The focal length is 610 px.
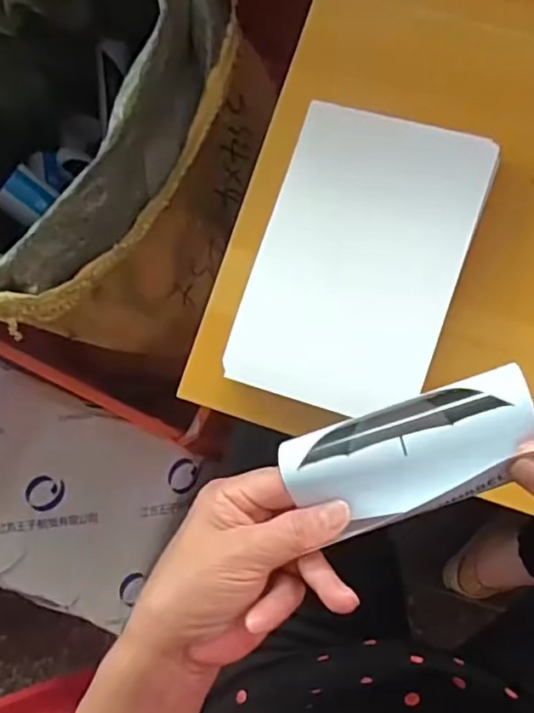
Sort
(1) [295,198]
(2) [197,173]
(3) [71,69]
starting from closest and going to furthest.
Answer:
(1) [295,198]
(2) [197,173]
(3) [71,69]

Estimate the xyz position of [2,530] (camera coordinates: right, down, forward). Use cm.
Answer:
(-33.6, 22.4, 76.2)

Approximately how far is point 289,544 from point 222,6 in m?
0.458

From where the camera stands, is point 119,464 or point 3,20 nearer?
point 3,20

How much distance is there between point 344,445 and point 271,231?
0.589 ft

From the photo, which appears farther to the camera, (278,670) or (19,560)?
(19,560)

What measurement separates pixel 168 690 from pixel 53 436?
22.11 inches

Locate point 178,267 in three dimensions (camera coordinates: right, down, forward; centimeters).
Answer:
(-8.8, -8.4, 63.9)

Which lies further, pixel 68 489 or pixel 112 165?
pixel 68 489

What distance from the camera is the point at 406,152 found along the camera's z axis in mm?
414

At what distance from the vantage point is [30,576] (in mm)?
755

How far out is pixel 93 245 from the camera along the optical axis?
1.718 ft

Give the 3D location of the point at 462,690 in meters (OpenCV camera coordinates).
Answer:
(0.124, 0.210, 0.350)

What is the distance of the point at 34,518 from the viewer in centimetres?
76.4

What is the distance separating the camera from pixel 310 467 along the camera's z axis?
0.947ft

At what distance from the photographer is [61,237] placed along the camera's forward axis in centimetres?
49.8

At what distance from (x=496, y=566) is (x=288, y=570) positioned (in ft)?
1.888

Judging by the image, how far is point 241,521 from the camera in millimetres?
293

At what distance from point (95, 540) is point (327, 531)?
56.9 centimetres

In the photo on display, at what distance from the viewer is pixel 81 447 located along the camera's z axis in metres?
0.788

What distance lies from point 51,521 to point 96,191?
1.491ft

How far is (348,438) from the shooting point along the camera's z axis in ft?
0.939

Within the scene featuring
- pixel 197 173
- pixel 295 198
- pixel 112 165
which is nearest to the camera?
pixel 295 198
